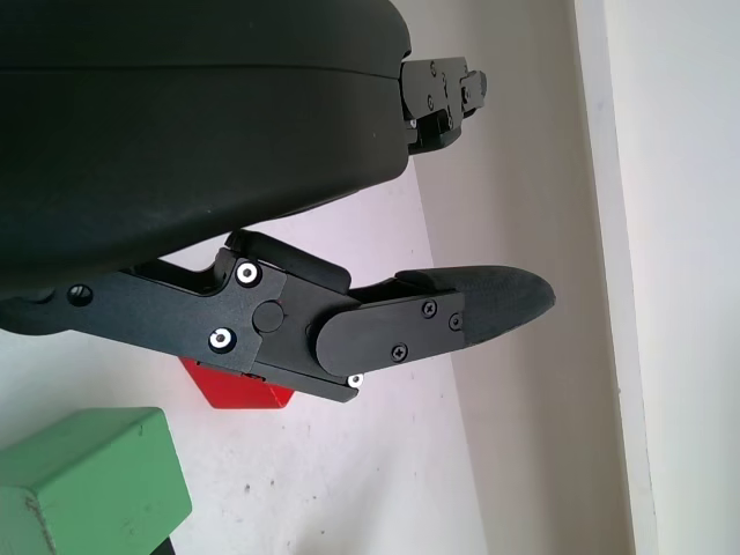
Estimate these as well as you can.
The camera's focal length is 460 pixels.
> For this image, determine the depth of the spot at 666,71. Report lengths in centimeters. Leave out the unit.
45.6
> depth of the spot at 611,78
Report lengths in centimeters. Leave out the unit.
46.0
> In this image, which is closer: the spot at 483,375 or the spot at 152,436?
spot at 152,436
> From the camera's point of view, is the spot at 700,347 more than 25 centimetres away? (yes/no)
Yes.
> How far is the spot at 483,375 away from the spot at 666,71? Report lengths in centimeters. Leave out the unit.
43.6
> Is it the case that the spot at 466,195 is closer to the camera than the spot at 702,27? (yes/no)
No.
